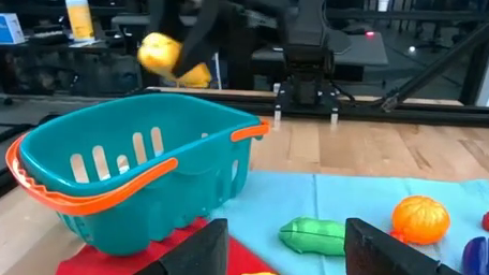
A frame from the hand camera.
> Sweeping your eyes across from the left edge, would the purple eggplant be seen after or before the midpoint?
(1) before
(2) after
2
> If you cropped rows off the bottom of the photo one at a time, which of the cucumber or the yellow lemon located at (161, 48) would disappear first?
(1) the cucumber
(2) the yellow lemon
1
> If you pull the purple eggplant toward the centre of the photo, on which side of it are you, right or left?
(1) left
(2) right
1
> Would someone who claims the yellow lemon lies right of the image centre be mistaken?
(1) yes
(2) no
1
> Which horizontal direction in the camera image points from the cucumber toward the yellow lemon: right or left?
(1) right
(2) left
2
